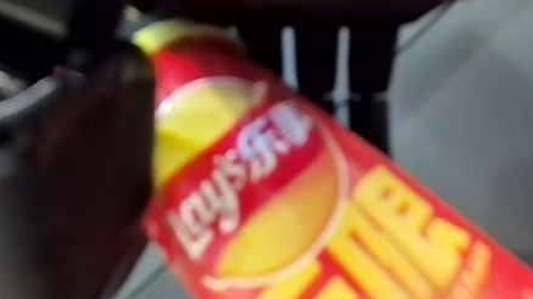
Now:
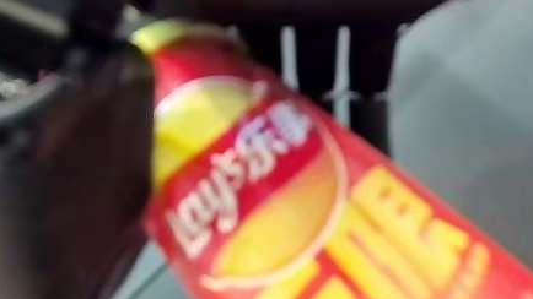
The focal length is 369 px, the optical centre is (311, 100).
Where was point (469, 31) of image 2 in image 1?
[516, 19]
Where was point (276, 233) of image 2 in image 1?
moved
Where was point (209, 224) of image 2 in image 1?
moved
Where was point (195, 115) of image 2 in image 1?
moved
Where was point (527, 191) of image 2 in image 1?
out of view
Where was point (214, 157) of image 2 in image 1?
moved
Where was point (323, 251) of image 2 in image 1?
moved
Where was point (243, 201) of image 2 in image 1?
moved
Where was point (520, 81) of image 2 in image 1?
out of view
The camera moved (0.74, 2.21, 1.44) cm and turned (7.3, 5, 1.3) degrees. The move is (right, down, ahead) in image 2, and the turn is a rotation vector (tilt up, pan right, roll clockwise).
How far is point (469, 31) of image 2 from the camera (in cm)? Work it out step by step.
In image 1: (516, 19)
Lens distortion: small
Without the rotation = (516, 19) rotated by (-7.3, -5, -1.3) degrees = (471, 66)
Disparity in y = 66 - 31 = 35 px
Pixels from centre = 66 - 100 = -34 px
Depth = (focal length * move down - pixels from centre * move ahead) / disparity = (369 * 2.21 - (-34) * 1.44) / 35 = (815.49 - (-48.96)) / 35 = 864.45 / 35 = 24.7 cm
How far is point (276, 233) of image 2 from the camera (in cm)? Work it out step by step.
In image 1: it moved, so can't triangulate
Depth by eye: about 6.8 cm
